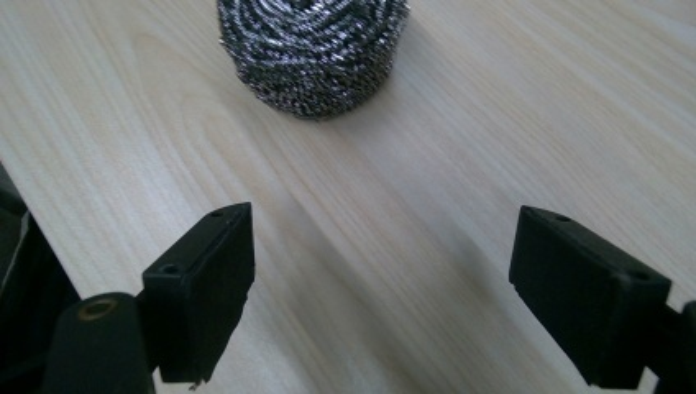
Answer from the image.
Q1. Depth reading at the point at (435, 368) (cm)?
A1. About 11.1 centimetres.

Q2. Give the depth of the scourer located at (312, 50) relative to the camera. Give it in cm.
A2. The depth is 10.0 centimetres.

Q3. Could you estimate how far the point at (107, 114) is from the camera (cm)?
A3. I'd say 13.9 centimetres.

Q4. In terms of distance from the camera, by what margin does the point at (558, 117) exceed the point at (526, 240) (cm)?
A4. Something like 4.2 centimetres.

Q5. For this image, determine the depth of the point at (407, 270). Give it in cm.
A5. Roughly 11.9 centimetres.

